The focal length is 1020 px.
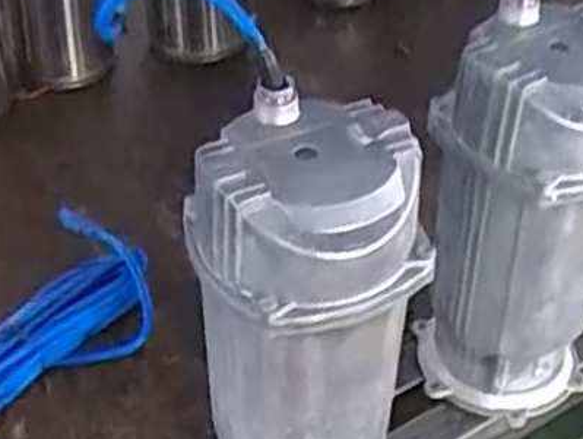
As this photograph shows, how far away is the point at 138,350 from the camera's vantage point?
0.826 metres

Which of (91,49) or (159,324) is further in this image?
(91,49)

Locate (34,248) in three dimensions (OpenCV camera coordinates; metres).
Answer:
(-0.234, 0.026, 0.925)

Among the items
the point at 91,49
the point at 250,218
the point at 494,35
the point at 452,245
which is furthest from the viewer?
the point at 91,49

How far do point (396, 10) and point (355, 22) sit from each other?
0.061m

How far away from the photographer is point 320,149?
0.570m

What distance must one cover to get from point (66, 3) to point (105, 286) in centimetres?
36.0

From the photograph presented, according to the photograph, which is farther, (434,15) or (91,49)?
(434,15)

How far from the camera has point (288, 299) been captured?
0.556 metres

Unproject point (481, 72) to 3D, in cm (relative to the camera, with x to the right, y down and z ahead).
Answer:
(11.9, -9.2, 65.0)

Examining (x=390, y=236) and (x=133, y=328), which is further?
(x=133, y=328)

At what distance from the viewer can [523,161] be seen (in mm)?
654

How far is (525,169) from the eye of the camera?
655mm

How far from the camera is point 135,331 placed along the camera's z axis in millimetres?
835

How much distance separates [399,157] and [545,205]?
131 millimetres

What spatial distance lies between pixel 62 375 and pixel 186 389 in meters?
0.100

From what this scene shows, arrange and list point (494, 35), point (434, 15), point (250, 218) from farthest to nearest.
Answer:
point (434, 15) → point (494, 35) → point (250, 218)

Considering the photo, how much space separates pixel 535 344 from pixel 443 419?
0.102 meters

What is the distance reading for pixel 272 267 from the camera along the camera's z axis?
0.546m

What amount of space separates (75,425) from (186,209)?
258 millimetres

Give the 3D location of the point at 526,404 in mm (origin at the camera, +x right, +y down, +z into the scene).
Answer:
(185, 146, 802)

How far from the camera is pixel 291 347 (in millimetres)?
583

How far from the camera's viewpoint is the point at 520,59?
0.646 m
